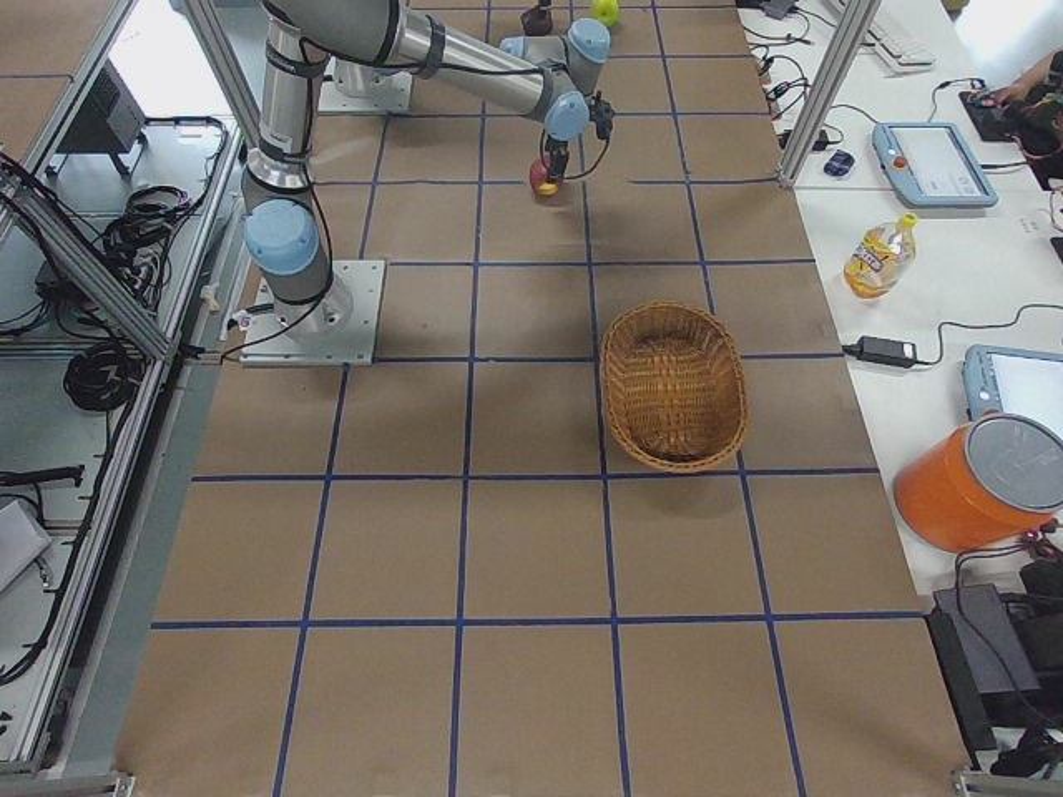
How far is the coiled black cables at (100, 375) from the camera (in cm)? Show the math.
Opposite edges: (84, 408), (117, 342)
True size ≈ 22.0 cm
Size in pixels = √((117 − 84)² + (408 − 342)²) = 74 px
Focal length ≈ 610 px
Distance = focal length × true size / size in pixels = 610 × 22.0 / 74 = 181.4 cm
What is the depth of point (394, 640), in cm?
93.2
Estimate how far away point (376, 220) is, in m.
1.358
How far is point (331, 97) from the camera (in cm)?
155.6
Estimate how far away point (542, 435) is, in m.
1.101
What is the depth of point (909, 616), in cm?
94.0
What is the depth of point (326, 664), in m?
0.915
